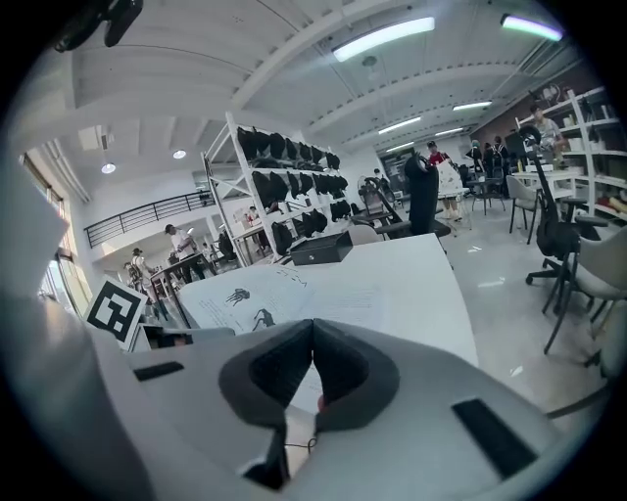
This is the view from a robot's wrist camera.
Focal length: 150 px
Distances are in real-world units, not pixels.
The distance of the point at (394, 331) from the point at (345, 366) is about 17 cm.
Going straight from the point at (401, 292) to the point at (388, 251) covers 22 cm.
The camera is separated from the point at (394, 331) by 19 cm.
